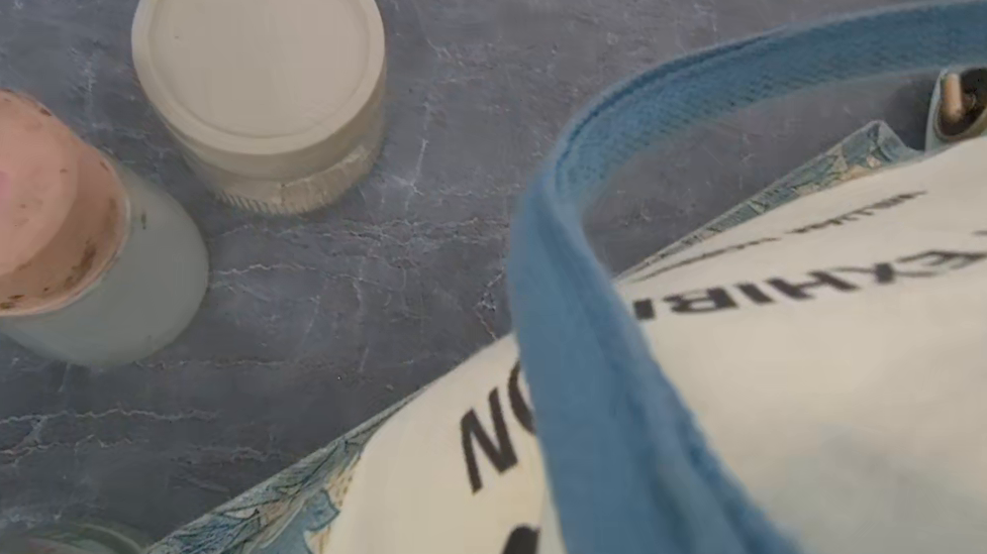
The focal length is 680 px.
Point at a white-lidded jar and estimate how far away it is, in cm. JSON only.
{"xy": [261, 27], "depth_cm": 22.9}
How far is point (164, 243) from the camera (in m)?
0.223
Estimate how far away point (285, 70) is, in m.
0.227
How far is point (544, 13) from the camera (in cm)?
34.4
